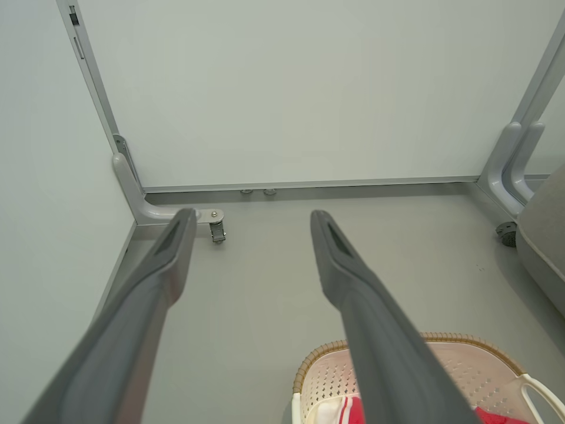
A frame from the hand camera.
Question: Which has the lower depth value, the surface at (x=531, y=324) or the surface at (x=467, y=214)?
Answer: the surface at (x=531, y=324)

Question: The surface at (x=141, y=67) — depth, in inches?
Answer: 23.7 inches

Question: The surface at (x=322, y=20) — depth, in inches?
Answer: 23.4 inches

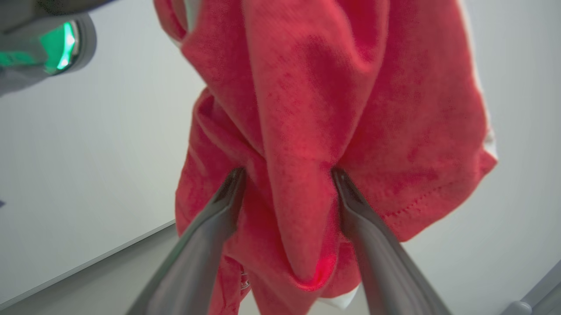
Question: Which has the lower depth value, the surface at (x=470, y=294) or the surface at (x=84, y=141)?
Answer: the surface at (x=84, y=141)

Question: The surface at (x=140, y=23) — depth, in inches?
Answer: 17.6 inches

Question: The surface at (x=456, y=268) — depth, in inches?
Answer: 22.1 inches

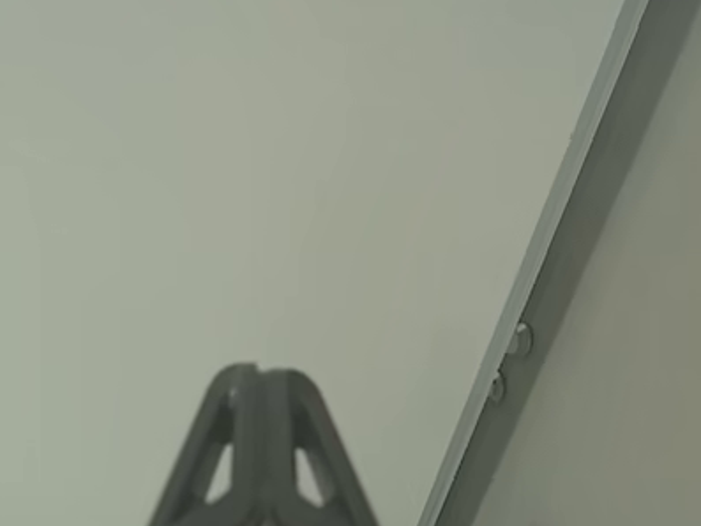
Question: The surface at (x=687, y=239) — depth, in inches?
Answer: 30.9 inches

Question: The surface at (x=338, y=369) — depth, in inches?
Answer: 33.8 inches

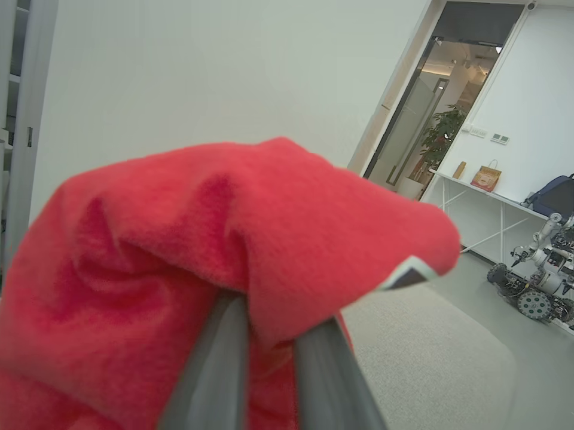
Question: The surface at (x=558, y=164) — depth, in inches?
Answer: 112.2 inches

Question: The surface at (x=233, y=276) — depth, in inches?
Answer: 2.9 inches

